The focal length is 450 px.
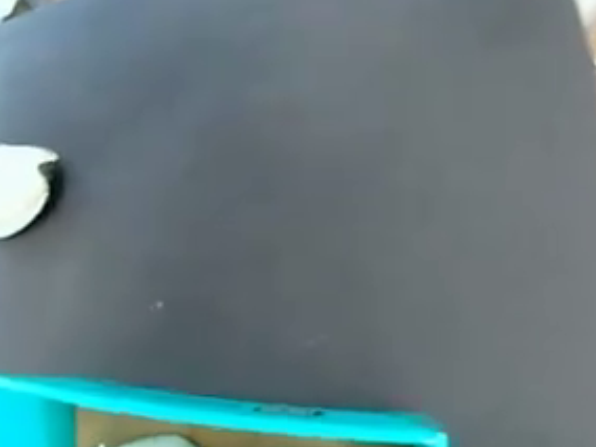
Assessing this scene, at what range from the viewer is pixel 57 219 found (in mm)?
504

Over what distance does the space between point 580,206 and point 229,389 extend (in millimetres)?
405

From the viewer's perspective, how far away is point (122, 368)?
423mm

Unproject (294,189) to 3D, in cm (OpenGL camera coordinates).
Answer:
(-0.4, 3.5, -45.7)

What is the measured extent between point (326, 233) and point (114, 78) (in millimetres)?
389

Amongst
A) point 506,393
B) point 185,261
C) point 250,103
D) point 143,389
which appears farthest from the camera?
point 250,103

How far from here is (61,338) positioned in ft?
1.471

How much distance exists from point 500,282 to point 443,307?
2.45 inches

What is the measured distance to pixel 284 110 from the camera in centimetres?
49.5

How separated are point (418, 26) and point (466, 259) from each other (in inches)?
12.30

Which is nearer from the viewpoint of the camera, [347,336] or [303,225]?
[347,336]

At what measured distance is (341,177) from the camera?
454mm

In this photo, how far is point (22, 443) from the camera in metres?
0.321

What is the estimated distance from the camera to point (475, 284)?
39.3 cm

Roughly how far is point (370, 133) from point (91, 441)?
444mm

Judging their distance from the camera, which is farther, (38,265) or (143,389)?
(38,265)

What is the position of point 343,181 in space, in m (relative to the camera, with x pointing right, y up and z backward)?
(0.045, 0.043, -0.452)

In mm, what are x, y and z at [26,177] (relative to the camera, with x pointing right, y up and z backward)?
(-335, 71, -472)

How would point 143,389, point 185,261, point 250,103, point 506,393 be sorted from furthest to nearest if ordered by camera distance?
point 250,103
point 185,261
point 143,389
point 506,393

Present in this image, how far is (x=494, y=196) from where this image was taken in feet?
1.382

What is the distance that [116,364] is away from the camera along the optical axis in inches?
16.77

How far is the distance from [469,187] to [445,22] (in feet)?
0.805

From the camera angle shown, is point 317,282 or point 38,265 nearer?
point 317,282
